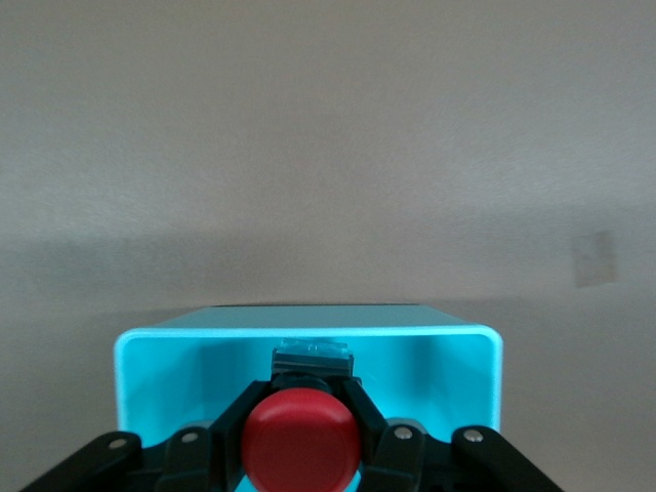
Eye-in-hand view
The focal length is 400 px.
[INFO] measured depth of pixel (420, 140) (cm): 21.1
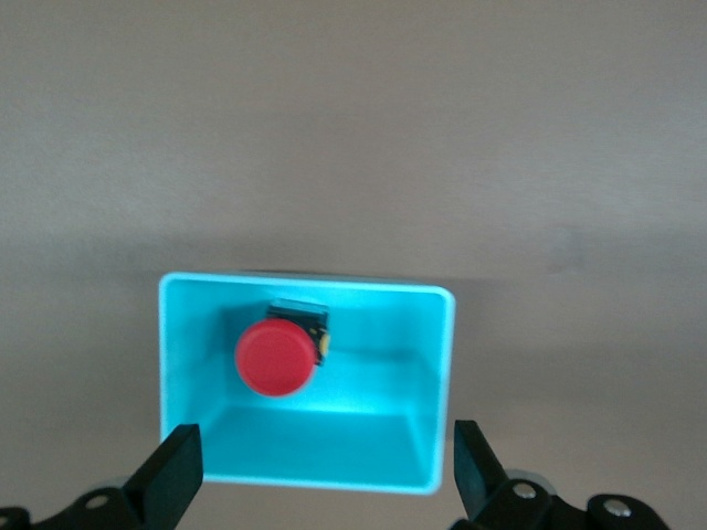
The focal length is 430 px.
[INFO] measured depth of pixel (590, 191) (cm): 26.6
